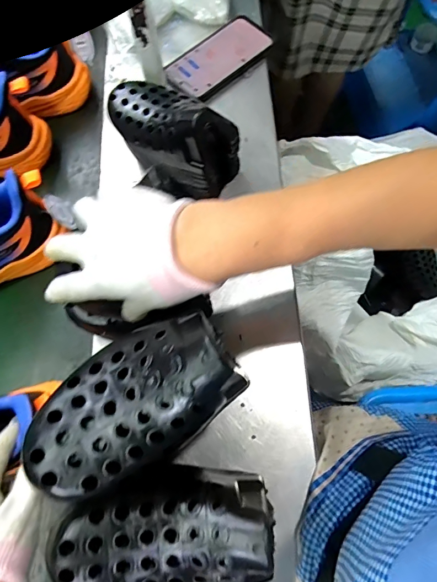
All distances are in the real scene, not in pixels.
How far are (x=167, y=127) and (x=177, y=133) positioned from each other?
0.042 feet

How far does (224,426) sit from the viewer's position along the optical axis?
0.40 m

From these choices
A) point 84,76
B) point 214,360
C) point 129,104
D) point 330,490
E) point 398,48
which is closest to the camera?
point 214,360

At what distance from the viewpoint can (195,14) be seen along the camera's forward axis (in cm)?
59.0

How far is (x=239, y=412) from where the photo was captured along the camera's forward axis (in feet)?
1.33

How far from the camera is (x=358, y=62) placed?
3.297ft

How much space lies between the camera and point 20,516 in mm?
266

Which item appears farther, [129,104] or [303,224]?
[129,104]

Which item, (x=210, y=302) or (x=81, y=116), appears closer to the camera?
(x=210, y=302)

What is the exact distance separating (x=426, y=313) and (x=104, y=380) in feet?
2.17

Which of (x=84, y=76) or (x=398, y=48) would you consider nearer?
(x=84, y=76)

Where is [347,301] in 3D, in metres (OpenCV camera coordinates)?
(0.212, 0.018, 0.628)

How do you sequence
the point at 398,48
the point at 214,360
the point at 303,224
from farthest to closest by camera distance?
the point at 398,48 > the point at 303,224 > the point at 214,360

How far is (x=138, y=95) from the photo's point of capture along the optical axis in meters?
0.41

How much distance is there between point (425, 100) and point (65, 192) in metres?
1.13

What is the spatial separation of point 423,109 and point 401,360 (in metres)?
0.92

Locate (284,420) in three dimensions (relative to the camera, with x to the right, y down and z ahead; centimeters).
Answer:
(7.0, 13.8, 40.4)

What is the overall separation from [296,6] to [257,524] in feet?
3.31

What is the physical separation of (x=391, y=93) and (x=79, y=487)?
4.656ft

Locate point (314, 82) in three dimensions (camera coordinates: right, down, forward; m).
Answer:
(0.281, -0.610, 1.115)

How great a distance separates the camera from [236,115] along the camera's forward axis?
1.780 ft

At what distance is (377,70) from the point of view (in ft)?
4.17

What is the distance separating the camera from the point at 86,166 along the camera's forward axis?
1.788 ft
